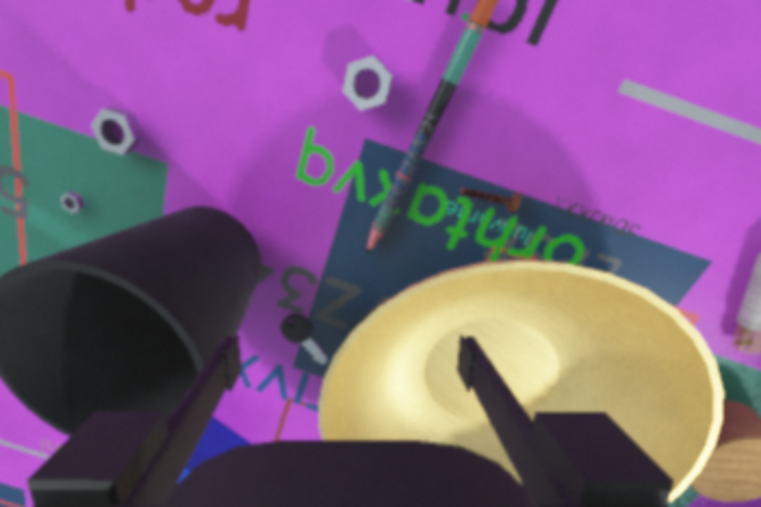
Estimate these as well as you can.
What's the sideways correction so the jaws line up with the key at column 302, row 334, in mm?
left 28 mm
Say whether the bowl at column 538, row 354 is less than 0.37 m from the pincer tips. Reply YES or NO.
YES
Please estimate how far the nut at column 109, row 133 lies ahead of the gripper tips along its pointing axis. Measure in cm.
11.0 cm
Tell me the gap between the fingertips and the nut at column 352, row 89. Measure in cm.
12.2 cm
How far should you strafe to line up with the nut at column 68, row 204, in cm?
left 15.8 cm
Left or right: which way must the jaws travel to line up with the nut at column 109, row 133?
left
